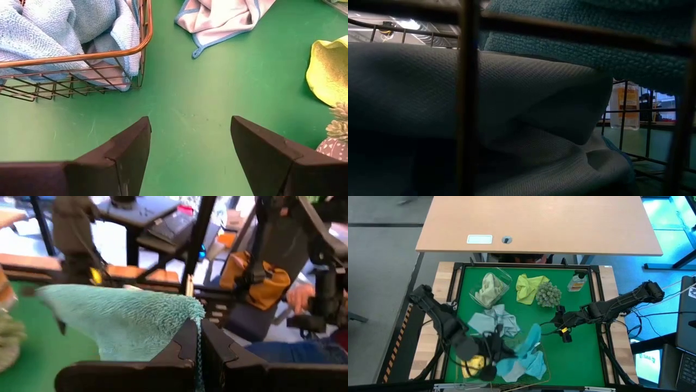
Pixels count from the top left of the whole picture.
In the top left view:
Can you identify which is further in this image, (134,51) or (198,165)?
(198,165)

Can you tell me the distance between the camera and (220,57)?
0.911 feet

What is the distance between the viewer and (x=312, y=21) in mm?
300

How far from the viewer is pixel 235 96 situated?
25.5 centimetres

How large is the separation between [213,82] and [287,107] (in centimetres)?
11.0

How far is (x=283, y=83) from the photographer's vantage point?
26.1 cm

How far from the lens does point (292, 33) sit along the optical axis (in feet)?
0.96

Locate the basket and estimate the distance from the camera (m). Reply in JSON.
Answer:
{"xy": [81, 58], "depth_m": 0.135}

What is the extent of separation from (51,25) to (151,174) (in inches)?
7.69

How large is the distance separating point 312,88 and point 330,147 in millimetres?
91

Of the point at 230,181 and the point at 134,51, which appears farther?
the point at 230,181

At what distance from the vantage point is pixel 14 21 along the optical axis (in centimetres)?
14.1

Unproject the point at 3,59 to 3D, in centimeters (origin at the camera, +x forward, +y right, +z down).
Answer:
(15.3, -15.0, -3.3)

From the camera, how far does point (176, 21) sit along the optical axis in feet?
0.97

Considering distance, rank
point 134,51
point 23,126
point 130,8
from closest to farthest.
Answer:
point 134,51 → point 130,8 → point 23,126

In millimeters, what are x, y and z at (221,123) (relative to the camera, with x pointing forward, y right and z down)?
(242, 67, 35)

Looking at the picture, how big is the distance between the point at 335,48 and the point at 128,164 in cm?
32.7

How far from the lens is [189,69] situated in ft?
0.89
